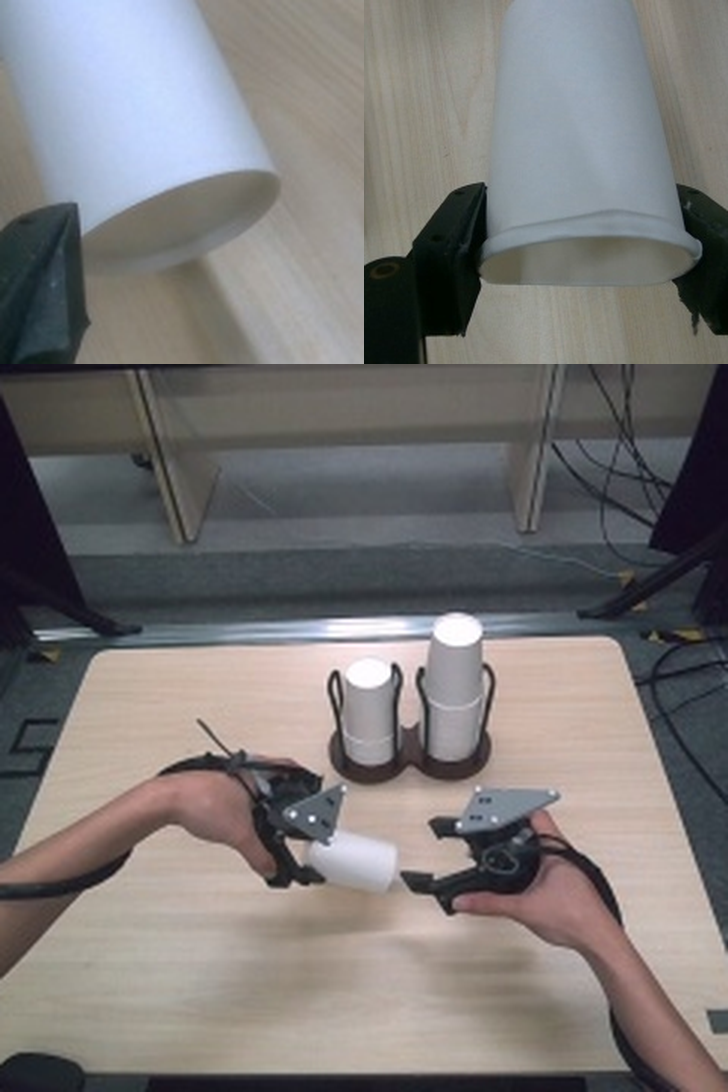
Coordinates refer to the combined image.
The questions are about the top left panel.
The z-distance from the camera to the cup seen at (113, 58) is 0.12 metres.
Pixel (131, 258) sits 0.14 metres from the camera.
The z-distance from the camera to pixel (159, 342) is 0.17 metres.
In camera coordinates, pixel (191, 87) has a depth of 0.12 metres.
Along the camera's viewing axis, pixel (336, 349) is 0.16 metres out.
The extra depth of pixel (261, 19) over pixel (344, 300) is 0.11 metres.
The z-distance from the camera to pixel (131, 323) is 0.17 metres.
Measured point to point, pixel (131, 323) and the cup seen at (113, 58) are 0.09 metres apart.
